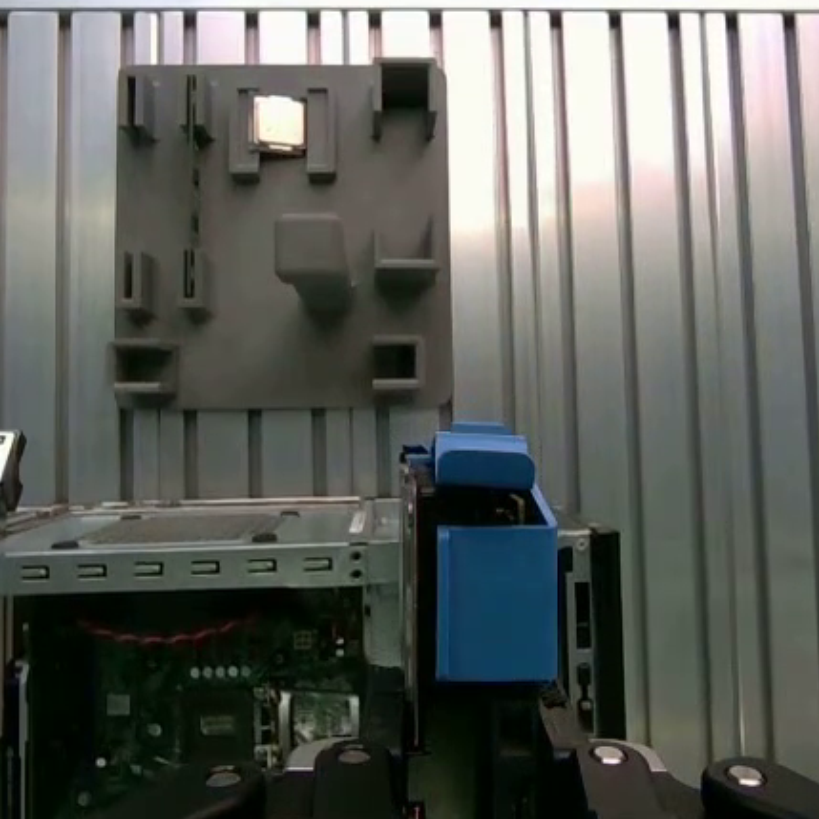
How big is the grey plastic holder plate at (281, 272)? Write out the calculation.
Actual span ≈ 21.3 cm
Edge pixels: (276, 68), (282, 408)
Span in pixels = √((282 - 276)² + (408 - 68)²) = 340 px
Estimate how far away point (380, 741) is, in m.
0.12
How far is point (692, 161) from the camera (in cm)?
49.1
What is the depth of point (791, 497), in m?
0.48
